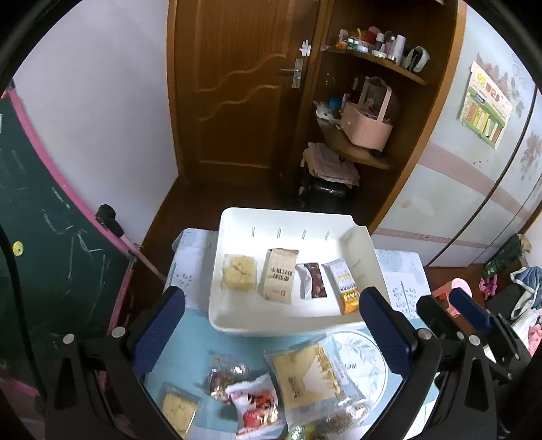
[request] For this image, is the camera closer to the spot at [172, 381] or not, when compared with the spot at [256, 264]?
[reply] Yes
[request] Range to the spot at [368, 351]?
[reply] Roughly 0.329 m
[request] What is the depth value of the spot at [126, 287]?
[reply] Roughly 0.486 m
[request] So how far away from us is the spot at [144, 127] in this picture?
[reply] Roughly 0.879 m
